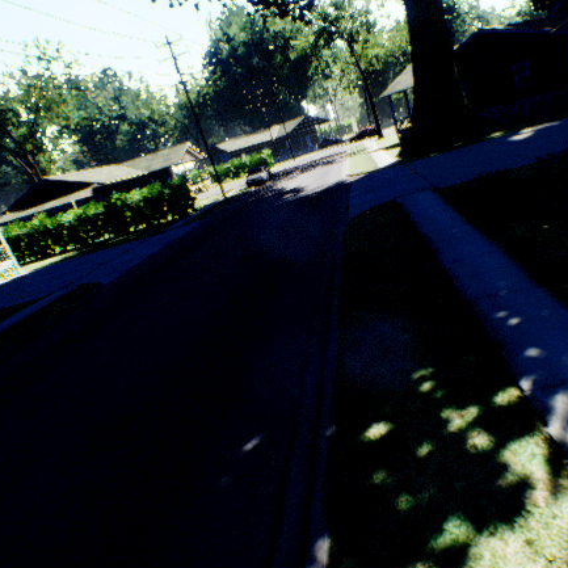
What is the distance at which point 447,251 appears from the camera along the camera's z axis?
820cm

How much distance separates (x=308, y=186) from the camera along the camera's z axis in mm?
27358

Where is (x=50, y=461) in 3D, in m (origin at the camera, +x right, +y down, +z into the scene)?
(-3.08, 2.36, 5.97)

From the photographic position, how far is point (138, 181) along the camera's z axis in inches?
2168

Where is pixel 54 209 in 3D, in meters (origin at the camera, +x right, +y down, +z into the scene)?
(-21.93, -7.29, 43.19)

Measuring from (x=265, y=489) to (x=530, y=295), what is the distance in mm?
4311

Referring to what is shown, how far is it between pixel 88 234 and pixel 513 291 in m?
34.8

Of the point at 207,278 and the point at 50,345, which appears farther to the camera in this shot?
the point at 207,278

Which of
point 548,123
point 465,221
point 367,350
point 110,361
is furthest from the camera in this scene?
point 548,123

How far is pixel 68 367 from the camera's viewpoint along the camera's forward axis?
9232mm

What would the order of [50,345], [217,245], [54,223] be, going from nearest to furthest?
[50,345] < [217,245] < [54,223]

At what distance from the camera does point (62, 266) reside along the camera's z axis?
1045 inches

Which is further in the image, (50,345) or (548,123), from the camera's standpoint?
(548,123)

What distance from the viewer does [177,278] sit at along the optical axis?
1393 centimetres

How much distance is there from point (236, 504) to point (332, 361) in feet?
7.32

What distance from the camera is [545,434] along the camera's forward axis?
3.39 meters

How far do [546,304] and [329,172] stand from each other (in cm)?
2875

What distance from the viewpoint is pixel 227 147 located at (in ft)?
259

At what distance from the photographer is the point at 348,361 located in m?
5.57

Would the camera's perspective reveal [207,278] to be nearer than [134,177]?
Yes

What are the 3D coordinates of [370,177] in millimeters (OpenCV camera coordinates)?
(4722, -5730, 22141)

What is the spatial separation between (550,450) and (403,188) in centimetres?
1449

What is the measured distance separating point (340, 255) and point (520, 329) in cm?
575
